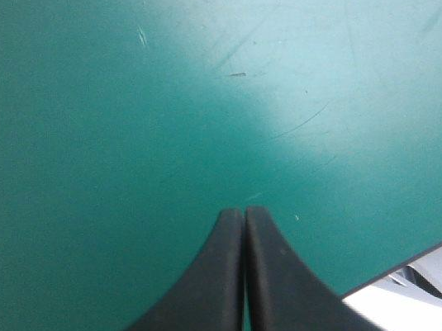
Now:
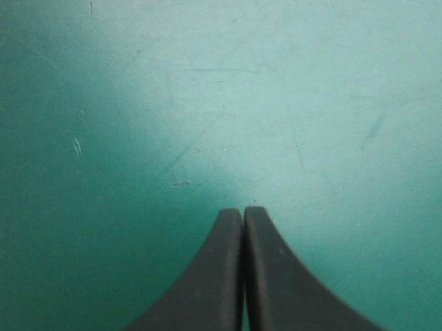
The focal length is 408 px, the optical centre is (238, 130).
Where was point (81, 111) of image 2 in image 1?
[144, 3]
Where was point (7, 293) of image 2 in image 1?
[91, 163]
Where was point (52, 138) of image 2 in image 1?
[119, 28]
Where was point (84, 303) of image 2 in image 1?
[156, 174]
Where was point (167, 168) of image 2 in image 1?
[225, 59]
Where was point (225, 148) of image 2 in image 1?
[280, 41]
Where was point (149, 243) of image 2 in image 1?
[209, 126]
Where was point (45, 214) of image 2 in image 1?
[118, 98]
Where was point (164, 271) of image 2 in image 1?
[223, 151]
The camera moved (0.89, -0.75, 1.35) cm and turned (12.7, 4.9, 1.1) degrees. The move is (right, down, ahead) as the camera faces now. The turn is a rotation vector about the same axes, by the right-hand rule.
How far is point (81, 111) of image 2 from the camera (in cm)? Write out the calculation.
Match in image 1: (144, 3)
Lens distortion: small
With the camera's turn undone = (144, 3) rotated by (-12.7, -4.9, -1.1) degrees = (110, 98)
Disparity in x = 110 - 81 = 29 px
Pixels from centre = 110 - 238 = -128 px
Depth = (focal length * move right - pixels from centre * move ahead) / disparity = (408 * 0.89 - (-128) * 1.35) / 29 = (363.12 - (-172.8)) / 29 = 535.92 / 29 = 18.5 cm
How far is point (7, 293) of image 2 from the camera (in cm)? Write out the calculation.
Match in image 1: (91, 163)
Lens distortion: small
With the camera's turn undone = (91, 163) rotated by (-12.7, -4.9, -1.1) degrees = (44, 264)
Disparity in x = 44 - 7 = 37 px
Pixels from centre = 44 - 238 = -194 px
Depth = (focal length * move right - pixels from centre * move ahead) / disparity = (408 * 0.89 - (-194) * 1.35) / 37 = (363.12 - (-261.9)) / 37 = 625.02 / 37 = 16.9 cm
